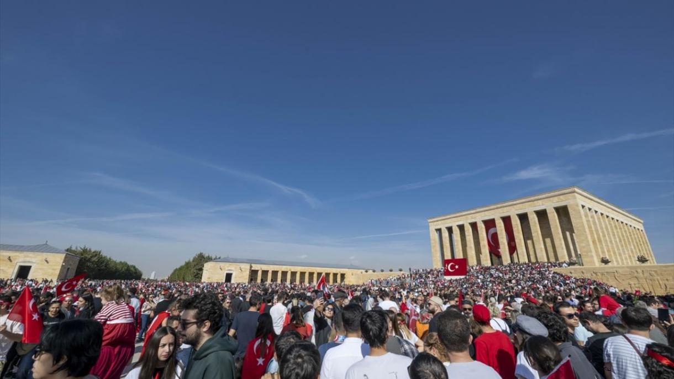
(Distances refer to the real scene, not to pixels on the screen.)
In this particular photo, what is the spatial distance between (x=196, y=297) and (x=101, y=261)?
74.9 metres

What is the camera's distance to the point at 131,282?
1404 inches

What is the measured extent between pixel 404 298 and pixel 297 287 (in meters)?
31.3

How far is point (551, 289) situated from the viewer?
66.7 feet

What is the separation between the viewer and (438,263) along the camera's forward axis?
162ft

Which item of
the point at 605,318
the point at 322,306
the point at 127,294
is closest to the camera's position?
the point at 605,318

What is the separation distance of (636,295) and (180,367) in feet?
60.8

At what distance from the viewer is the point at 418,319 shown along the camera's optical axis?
6.60m

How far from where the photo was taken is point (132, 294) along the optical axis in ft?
31.1

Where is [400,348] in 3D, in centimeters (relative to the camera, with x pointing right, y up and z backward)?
(82, -207, -357)

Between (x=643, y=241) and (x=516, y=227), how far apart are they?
43.5 m

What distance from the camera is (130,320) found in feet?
12.9

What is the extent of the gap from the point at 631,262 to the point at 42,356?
73.1 meters

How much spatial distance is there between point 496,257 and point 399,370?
53.6 metres

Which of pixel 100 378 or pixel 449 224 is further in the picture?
pixel 449 224

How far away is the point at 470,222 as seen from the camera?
1877 inches

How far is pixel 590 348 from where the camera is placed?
3729 mm

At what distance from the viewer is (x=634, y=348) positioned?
2971mm

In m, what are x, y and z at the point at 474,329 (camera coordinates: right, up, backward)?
(2.29, -2.32, -4.58)

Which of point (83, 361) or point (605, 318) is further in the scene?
point (605, 318)

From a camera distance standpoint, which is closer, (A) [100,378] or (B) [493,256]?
(A) [100,378]

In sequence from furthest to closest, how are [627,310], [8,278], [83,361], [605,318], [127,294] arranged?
[8,278] > [127,294] > [605,318] > [627,310] > [83,361]

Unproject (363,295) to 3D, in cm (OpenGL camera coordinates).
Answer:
(127, -505, -1306)
